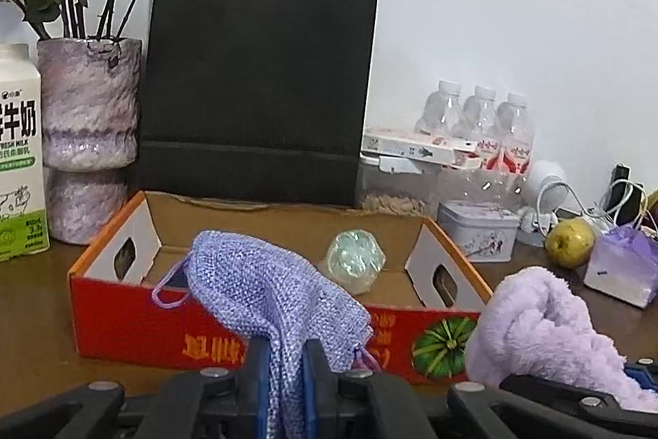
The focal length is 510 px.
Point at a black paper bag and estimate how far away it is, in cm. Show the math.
Pixel: (259, 90)
Endpoints: (141, 76), (366, 100)
Span in pixels = √((366 − 141)² + (100 − 76)²) = 226 px
Actual span ≈ 25.5 cm
Distance from the camera = focal length × actual span ÷ span in pixels = 510 × 25.5 ÷ 226 = 57.5 cm
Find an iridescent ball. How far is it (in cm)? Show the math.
Pixel: (355, 256)
Endpoints: (329, 245), (378, 275)
Span in pixels = √((378 − 329)² + (275 − 245)²) = 57 px
Actual span ≈ 5.9 cm
Distance from the camera = focal length × actual span ÷ span in pixels = 510 × 5.9 ÷ 57 = 52.8 cm
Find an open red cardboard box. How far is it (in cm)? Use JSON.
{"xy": [153, 330], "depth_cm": 36.2}
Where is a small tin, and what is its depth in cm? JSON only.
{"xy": [482, 230], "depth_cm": 64.4}
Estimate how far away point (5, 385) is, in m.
0.325
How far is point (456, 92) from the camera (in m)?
0.682
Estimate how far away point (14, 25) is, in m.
0.579
